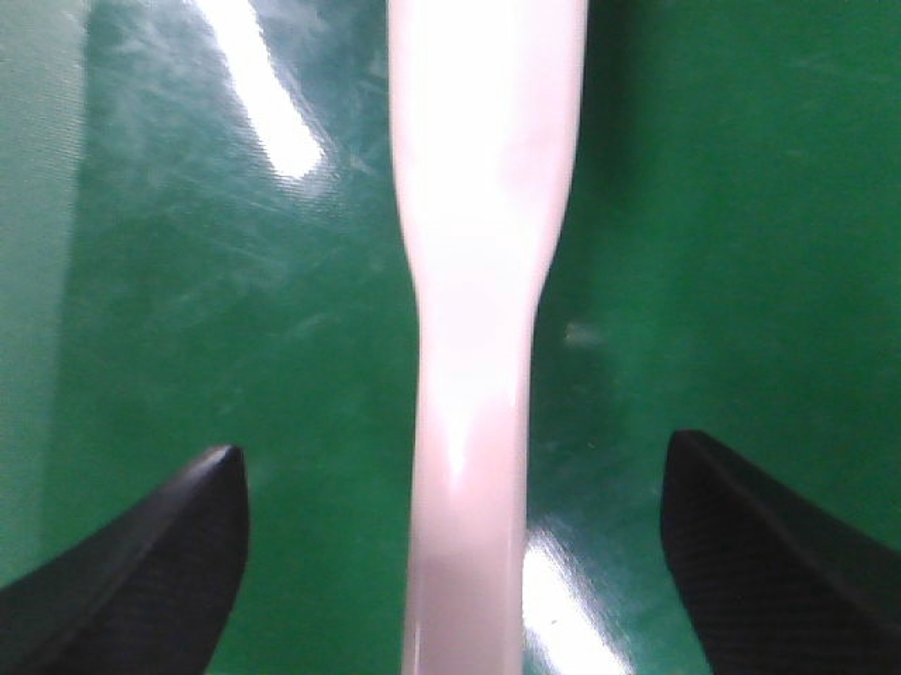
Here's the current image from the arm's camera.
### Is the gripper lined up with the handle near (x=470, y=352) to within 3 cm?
Yes.

